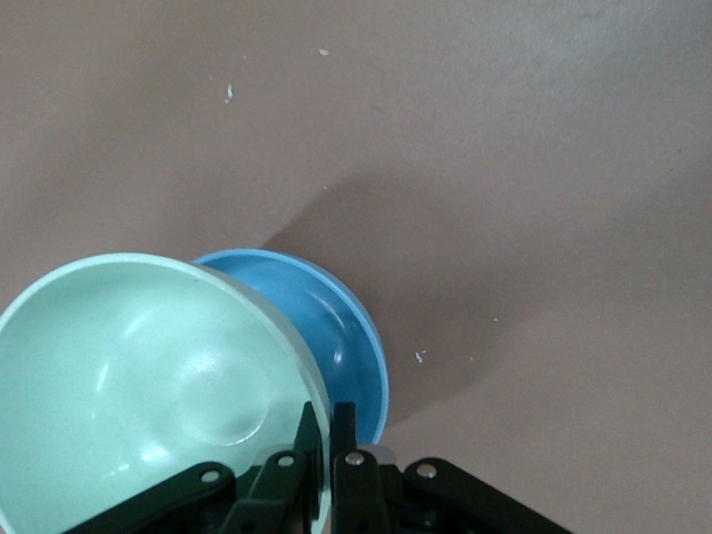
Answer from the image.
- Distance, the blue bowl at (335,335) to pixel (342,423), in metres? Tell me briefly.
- The distance of the blue bowl at (335,335) from pixel (342,423) is about 0.082 m.
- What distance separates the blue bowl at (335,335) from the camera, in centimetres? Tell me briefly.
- The range from the camera to the blue bowl at (335,335) is 22.2 cm.
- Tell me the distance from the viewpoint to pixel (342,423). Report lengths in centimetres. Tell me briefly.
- Seen from the camera, pixel (342,423) lies at a depth of 14.2 cm.
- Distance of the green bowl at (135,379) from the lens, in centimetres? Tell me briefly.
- In this image, the depth of the green bowl at (135,379) is roughly 18.0 cm.
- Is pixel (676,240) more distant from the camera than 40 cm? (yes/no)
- no
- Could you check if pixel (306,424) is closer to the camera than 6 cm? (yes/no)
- no
